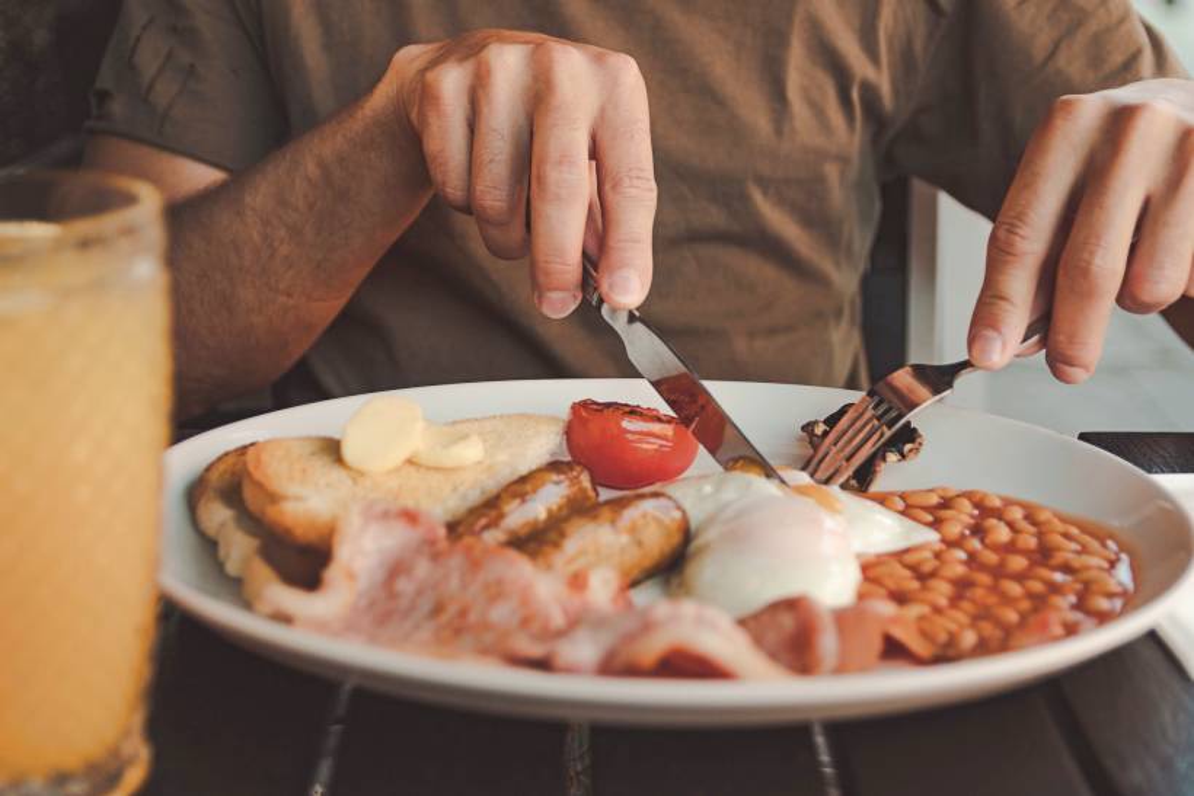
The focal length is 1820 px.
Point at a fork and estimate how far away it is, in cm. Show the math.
Location: (890, 411)
Edges: (803, 469), (1047, 315)
Apparent span = √((1047 − 803)² + (469 − 315)²) = 289 px
Physical span ≈ 9.3 cm
Depth = focal length × physical span / apparent span = 1820 × 9.3 / 289 = 58.6 cm
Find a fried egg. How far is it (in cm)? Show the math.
Location: (781, 540)
Edges: (690, 543), (935, 537)
Apparent span = √((935 − 690)² + (543 − 537)²) = 245 px
Physical span ≈ 6.4 cm
Depth = focal length × physical span / apparent span = 1820 × 6.4 / 245 = 47.5 cm
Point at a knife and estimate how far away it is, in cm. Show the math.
Location: (676, 383)
Edges: (583, 255), (781, 482)
Apparent span = √((781 − 583)² + (482 − 255)²) = 301 px
Physical span ≈ 9.4 cm
Depth = focal length × physical span / apparent span = 1820 × 9.4 / 301 = 56.8 cm
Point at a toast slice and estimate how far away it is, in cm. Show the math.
Location: (329, 485)
Edges: (245, 499), (559, 444)
Apparent span = √((559 − 245)² + (499 − 444)²) = 319 px
Physical span ≈ 9.0 cm
Depth = focal length × physical span / apparent span = 1820 × 9.0 / 319 = 51.3 cm
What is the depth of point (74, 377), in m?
0.334
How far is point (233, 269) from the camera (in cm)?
74.3
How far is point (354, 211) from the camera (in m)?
0.709
